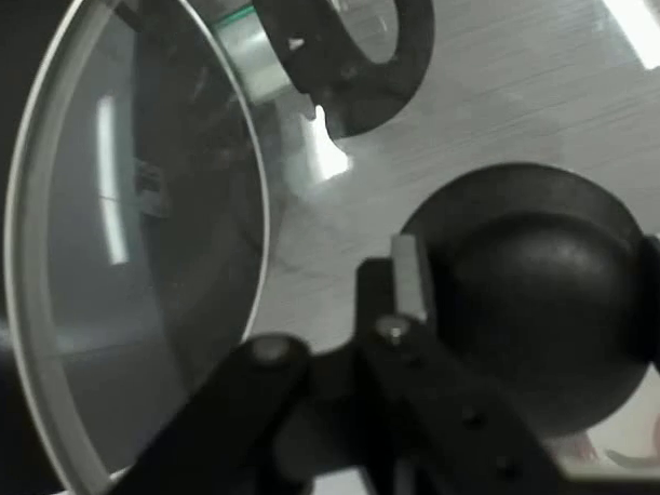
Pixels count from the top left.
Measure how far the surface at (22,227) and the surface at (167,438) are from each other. 0.130 m.
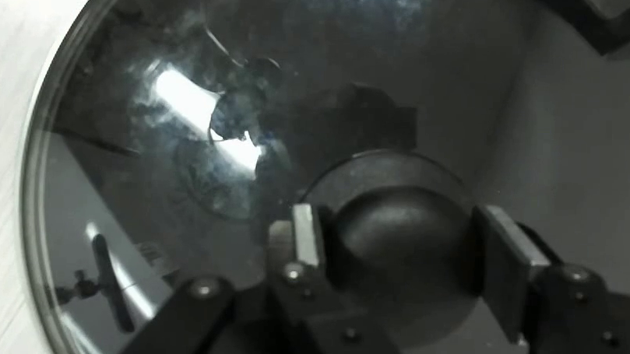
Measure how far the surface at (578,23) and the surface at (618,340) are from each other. 0.143 m.
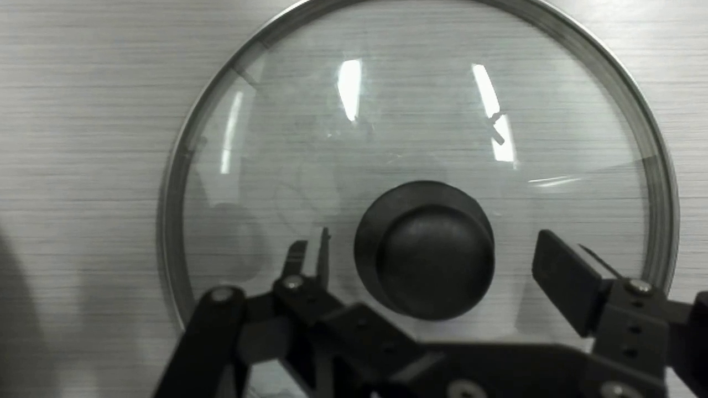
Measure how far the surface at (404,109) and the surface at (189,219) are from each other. 0.124 m.
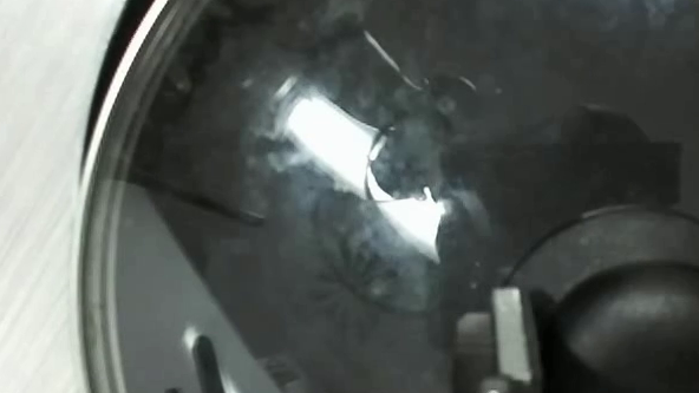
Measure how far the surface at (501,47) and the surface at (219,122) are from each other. 0.069 m.
